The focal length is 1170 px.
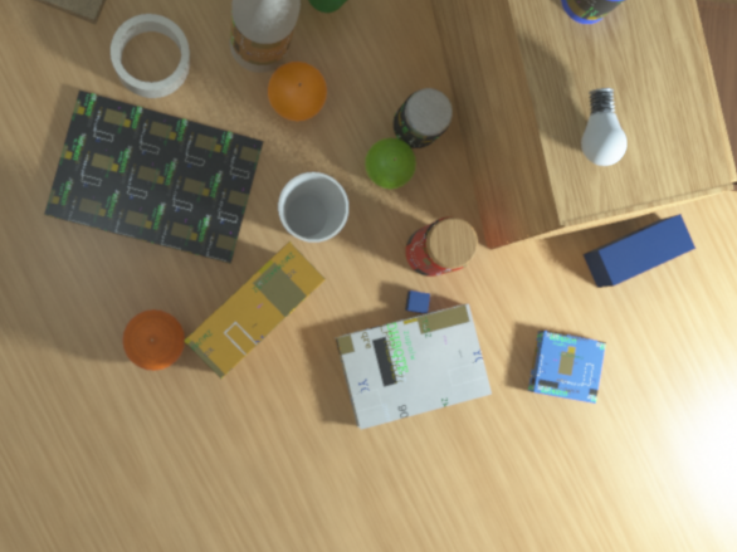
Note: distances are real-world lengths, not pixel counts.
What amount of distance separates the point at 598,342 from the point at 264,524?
19.07 inches

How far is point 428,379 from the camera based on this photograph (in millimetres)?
1475

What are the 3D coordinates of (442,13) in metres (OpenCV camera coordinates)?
(0.094, -0.335, 1.485)

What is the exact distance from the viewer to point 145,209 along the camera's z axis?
4.781ft

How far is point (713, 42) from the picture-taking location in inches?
62.14

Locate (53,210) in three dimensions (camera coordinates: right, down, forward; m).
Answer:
(-0.387, -0.080, 1.442)

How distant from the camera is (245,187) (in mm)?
1475

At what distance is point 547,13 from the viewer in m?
1.22

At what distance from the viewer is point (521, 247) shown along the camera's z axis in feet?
5.02

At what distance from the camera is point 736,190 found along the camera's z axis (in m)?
1.57

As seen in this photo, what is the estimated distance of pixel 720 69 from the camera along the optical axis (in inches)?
62.10

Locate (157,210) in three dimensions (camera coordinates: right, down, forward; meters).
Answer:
(-0.262, -0.081, 1.459)

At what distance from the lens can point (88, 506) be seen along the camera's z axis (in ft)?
4.73
